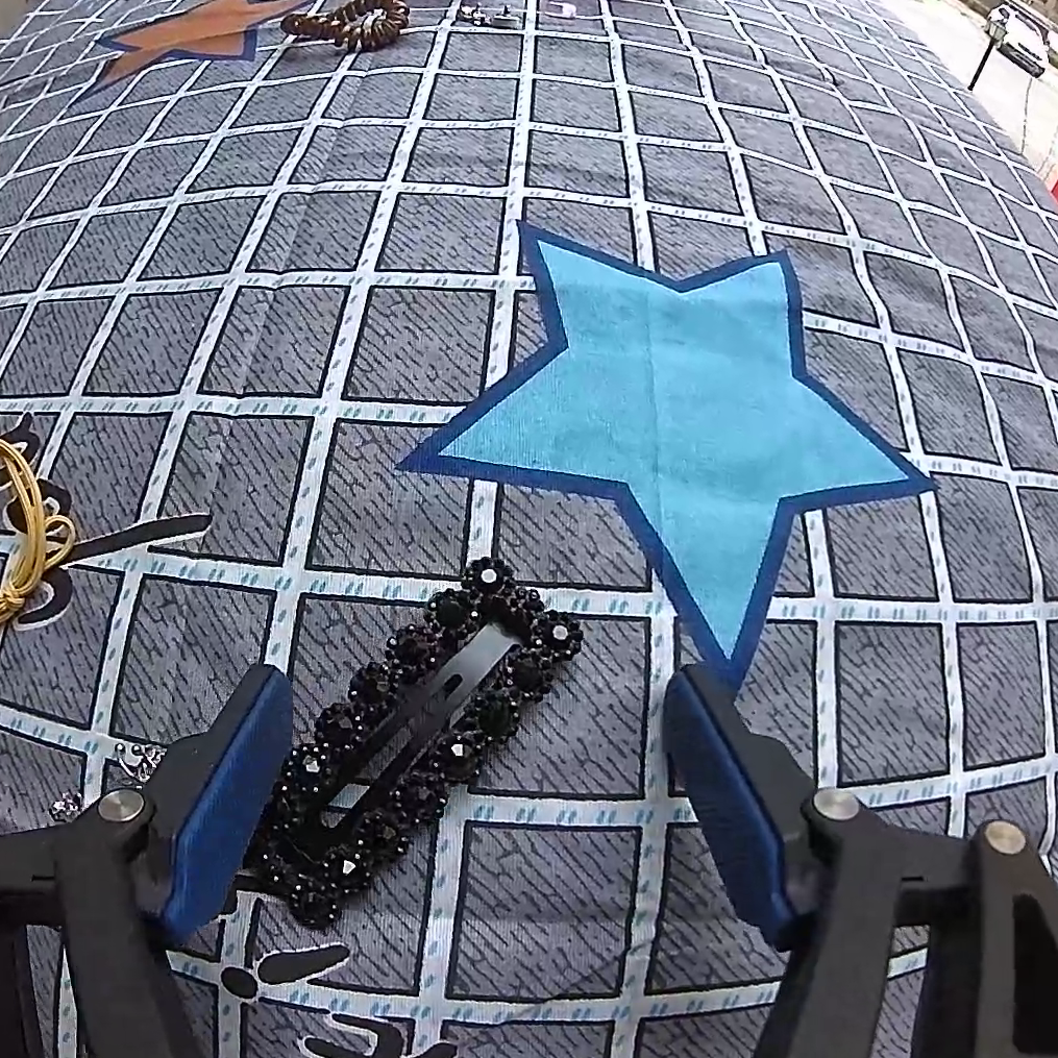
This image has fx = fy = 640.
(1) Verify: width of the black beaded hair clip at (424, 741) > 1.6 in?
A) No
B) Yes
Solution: A) No
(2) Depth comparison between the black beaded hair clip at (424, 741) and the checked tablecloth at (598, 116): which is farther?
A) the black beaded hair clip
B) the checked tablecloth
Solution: B) the checked tablecloth
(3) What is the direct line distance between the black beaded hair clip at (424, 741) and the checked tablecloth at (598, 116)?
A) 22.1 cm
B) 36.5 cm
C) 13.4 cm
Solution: A) 22.1 cm
